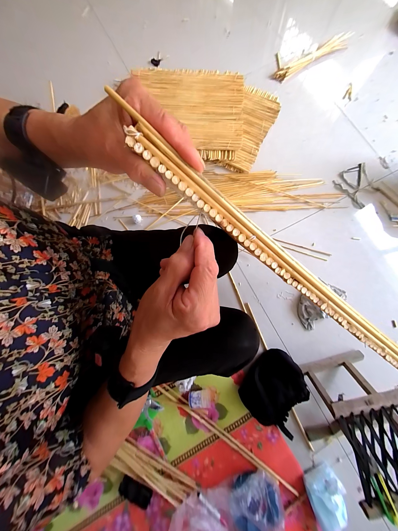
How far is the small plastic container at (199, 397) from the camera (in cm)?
72.4
